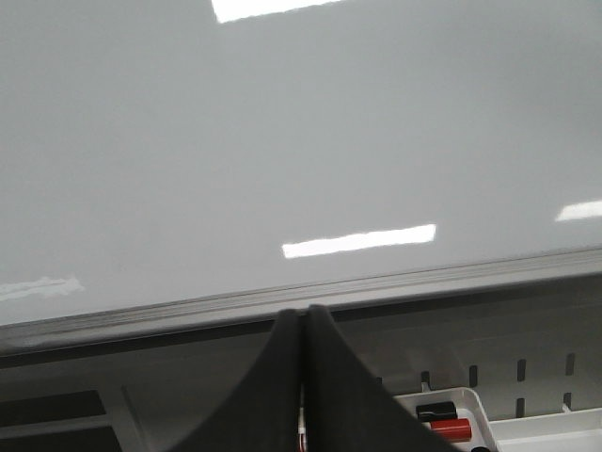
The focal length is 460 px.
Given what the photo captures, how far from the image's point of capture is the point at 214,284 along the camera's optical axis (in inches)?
12.64

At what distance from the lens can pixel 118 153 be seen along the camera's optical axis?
33.9cm

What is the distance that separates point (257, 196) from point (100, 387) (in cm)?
20.3

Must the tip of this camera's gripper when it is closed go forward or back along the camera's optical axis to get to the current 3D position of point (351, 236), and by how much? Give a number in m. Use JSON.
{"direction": "forward", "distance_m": 0.201}

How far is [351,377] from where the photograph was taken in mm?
81

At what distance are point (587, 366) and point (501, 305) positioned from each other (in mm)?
134

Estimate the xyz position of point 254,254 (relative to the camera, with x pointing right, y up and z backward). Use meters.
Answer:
(-0.035, -0.027, -0.322)

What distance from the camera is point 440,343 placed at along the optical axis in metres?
0.372

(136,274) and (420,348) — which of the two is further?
(420,348)

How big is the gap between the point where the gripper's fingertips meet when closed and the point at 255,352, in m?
0.245

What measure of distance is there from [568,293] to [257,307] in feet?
0.707

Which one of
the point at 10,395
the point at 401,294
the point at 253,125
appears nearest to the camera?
the point at 401,294

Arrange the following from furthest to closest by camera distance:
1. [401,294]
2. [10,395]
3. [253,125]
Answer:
1. [10,395]
2. [253,125]
3. [401,294]

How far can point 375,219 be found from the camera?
319 mm

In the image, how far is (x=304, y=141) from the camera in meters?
0.329

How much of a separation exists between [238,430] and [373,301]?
25.0 cm

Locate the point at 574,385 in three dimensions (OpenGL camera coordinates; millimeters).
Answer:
(228, -143, -393)

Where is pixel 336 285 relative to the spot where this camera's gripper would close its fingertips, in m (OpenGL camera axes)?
(0.021, -0.016, -0.197)

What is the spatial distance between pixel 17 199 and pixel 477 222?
329 mm

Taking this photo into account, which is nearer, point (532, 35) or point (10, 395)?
point (532, 35)

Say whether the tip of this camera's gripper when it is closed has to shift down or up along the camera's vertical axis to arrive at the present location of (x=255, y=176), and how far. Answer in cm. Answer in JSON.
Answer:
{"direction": "up", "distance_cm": 6.0}

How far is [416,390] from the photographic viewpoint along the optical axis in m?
0.395

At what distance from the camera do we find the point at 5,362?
1.087 ft

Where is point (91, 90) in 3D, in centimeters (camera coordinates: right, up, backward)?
(-15.9, 9.3, -34.6)

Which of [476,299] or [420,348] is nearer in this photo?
[476,299]

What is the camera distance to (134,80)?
34.4 cm

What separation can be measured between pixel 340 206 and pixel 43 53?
0.252 metres
